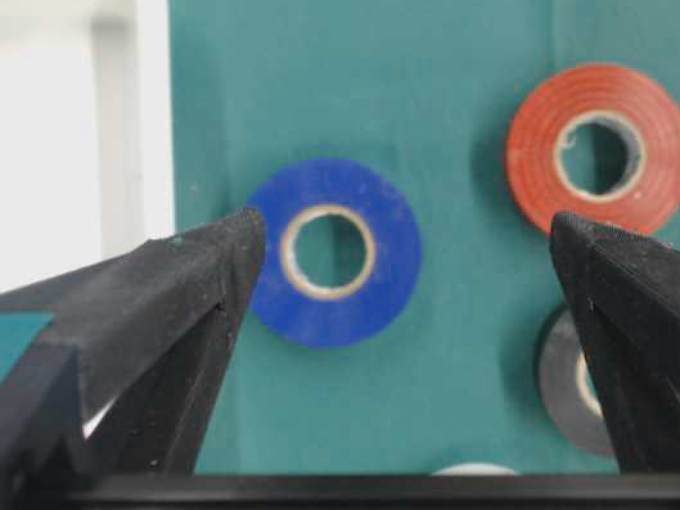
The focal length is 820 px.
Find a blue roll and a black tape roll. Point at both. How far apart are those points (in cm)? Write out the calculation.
Blue roll: pixel (315, 316), depth ≈ 33.0 cm
Black tape roll: pixel (567, 393), depth ≈ 32.9 cm
Gap across the image ≈ 10.6 cm
Depth gap = 33.0 − 32.9 = 0.1 cm
Total distance = √(gap across the image² + depth gap²) = √(10.6² + 0.1²) = 10.6 cm
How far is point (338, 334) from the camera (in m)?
0.33
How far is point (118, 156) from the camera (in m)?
0.35
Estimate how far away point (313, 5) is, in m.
0.35
